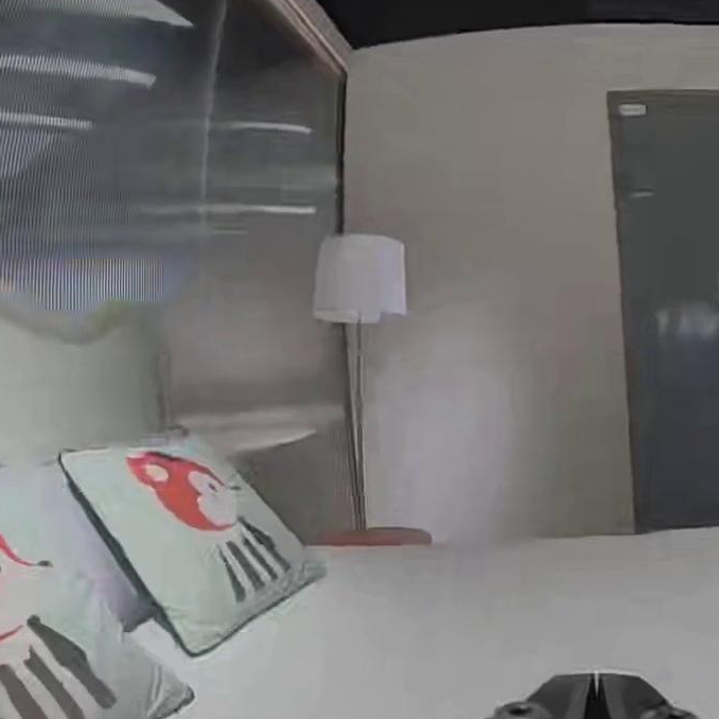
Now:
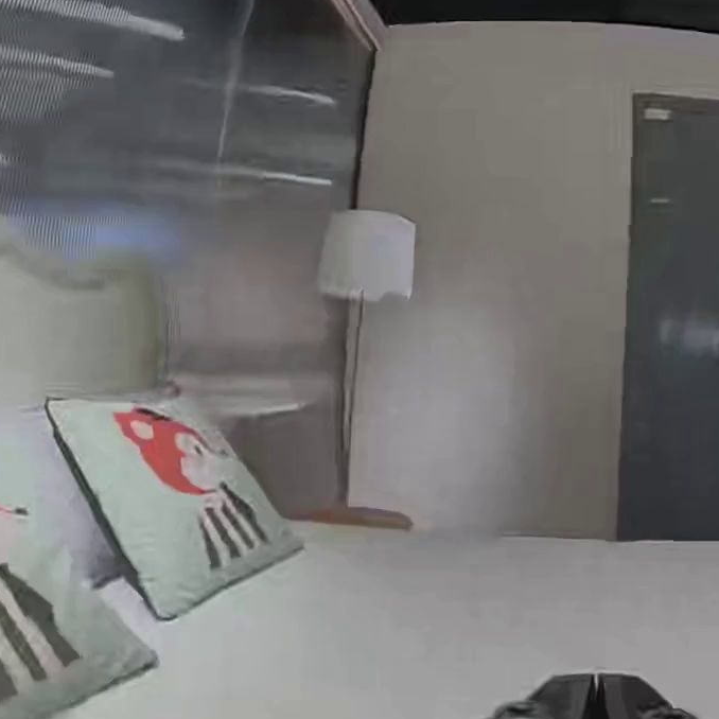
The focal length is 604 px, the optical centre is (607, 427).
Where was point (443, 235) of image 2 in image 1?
[433, 252]
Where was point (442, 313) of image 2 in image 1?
[439, 328]
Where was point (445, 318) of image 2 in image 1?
[443, 333]
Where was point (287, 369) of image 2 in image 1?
[292, 399]
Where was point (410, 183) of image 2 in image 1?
[394, 203]
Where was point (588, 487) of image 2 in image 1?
[601, 484]
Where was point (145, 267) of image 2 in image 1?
[141, 313]
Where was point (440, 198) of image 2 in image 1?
[426, 215]
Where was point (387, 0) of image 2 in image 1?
[352, 24]
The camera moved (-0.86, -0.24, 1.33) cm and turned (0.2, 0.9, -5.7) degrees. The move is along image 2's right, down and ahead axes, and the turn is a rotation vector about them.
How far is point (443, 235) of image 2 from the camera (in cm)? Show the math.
Same point in image 1: (433, 252)
Lens distortion: too large to triangulate
Depth ≈ 276.7 cm
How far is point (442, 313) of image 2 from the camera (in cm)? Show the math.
Same point in image 1: (439, 328)
Lens distortion: small
Corrected for the turn = (439, 328) rotated by (-0.2, -0.9, 5.7) degrees = (439, 313)
Parallax in x = 439 - 442 = -3 px, too small to triangulate
Depth ≈ 279.3 cm
